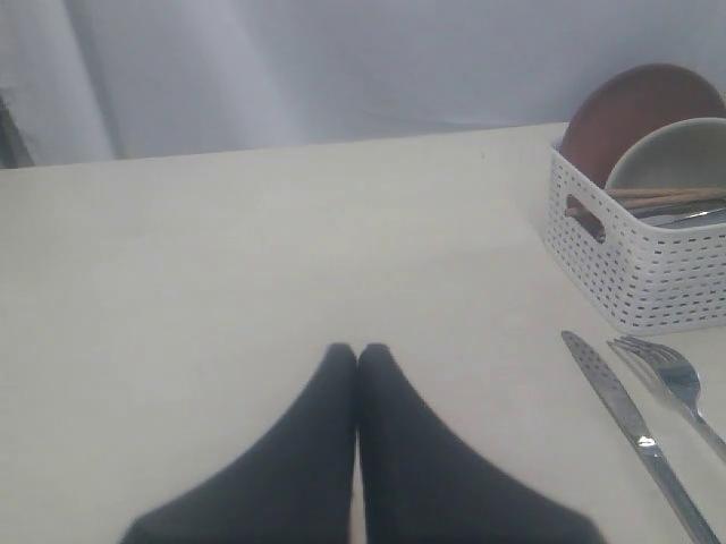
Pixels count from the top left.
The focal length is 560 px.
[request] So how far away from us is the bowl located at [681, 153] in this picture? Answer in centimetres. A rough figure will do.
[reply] 41
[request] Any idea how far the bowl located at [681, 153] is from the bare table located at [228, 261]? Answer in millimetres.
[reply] 364
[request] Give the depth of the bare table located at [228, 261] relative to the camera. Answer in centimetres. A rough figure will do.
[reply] 48
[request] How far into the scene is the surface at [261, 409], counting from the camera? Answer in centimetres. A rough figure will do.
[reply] 35
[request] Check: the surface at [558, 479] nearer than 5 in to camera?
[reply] no
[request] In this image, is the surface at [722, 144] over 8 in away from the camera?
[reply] yes
